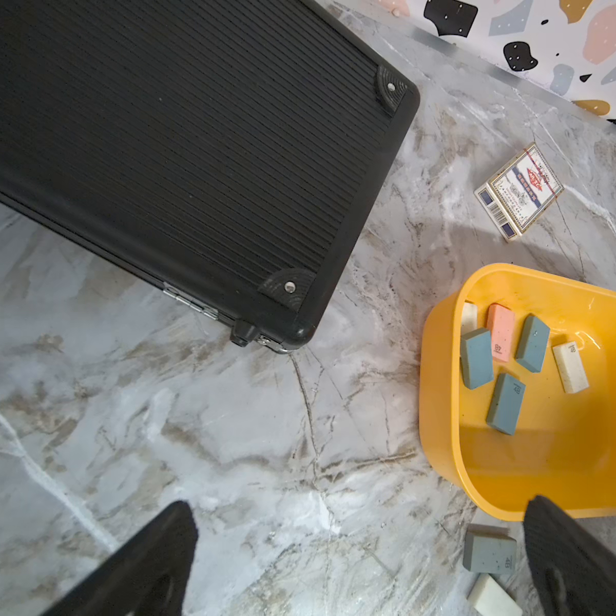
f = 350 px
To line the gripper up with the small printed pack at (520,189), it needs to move 15.6 centimeters to the right.
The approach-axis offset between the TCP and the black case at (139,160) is 13.5 centimeters.
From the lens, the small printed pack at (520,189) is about 33.7 centimeters away.
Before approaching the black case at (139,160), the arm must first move 11.5 centimeters to the left and 7.5 centimeters up.
